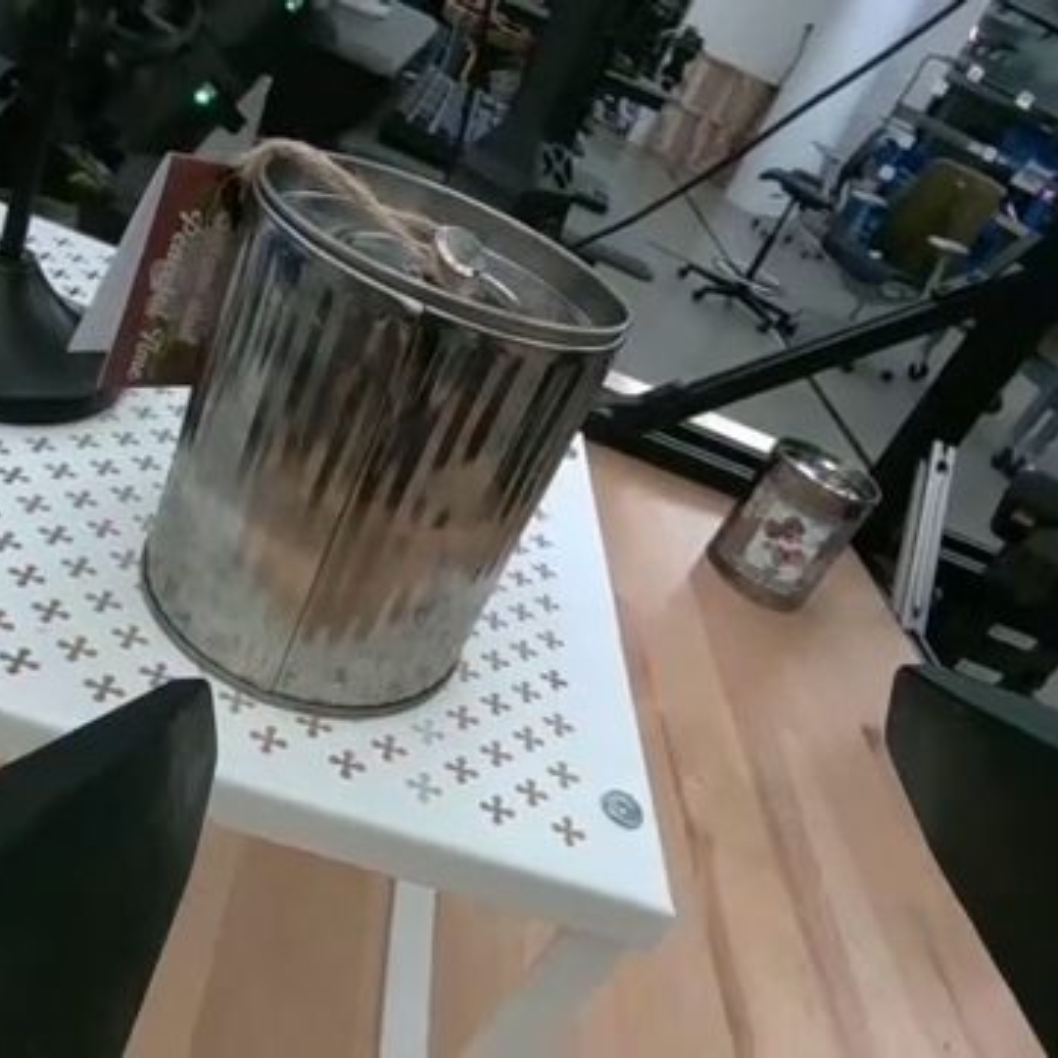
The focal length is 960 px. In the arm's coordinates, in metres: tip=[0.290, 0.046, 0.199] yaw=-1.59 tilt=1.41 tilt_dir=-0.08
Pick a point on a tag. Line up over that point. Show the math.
Tag: pixel (151, 312)
Going straight down, the gripper lands at: (349, 1051)
Offset right in the picture ~ -0.072 m
Offset up in the picture ~ 0.101 m
Picture right, in the arm's axes = (cos(yaw), sin(yaw)) = (cos(-1.59), sin(-1.59)) = (-0.019, -1.000)
Picture up, in the arm's axes = (-sin(yaw), cos(yaw)) = (1.000, -0.019)
Move = offset right * picture right + offset up * picture up = -0.072 * (-0.019, -1.000) + 0.101 * (1.000, -0.019) = (0.102, 0.070) m
Target = tip + move = (0.290, 0.046) + (0.102, 0.070) = (0.392, 0.116) m
Distance to move = sqrt(0.102**2 + 0.070**2) = 0.124 m
Lined up before moving (within 0.02 m)? 0.124 >= 0.02, so no
